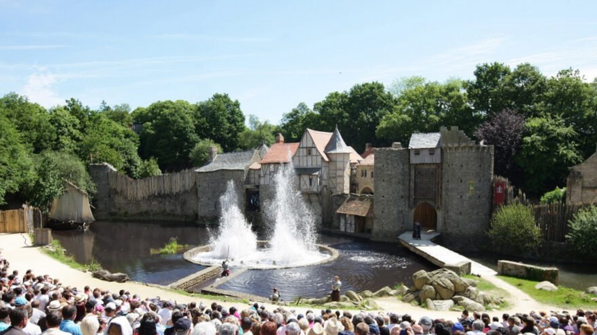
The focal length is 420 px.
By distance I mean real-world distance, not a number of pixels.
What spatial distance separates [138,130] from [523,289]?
60.8m

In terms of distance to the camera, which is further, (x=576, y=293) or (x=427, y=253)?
(x=427, y=253)

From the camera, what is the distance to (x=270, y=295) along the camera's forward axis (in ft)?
52.6

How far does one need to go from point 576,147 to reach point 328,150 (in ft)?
59.9

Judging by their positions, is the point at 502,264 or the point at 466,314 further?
the point at 502,264

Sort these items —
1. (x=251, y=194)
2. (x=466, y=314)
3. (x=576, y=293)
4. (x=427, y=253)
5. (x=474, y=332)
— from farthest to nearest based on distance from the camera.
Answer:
(x=251, y=194)
(x=427, y=253)
(x=576, y=293)
(x=466, y=314)
(x=474, y=332)

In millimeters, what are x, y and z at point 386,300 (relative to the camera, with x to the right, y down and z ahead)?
(3222, 4910, 15576)

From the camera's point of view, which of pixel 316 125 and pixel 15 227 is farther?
pixel 316 125

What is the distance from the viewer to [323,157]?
33.9 meters

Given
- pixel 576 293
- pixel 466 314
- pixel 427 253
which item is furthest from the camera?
pixel 427 253

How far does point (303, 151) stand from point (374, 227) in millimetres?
9212

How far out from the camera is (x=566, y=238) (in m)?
22.3

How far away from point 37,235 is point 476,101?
113ft

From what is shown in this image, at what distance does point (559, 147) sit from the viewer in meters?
29.7

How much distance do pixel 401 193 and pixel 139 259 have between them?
17285mm

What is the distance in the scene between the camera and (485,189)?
86.7ft

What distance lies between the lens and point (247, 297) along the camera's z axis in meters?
15.1

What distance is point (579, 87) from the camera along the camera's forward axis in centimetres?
3269

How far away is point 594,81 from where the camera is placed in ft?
115

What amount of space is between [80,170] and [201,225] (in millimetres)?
12054

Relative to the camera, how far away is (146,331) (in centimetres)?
507

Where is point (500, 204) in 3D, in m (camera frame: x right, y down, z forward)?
(12.12, 2.21, 25.77)

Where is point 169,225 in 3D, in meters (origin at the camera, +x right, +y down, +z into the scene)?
(-11.34, 5.10, 36.66)
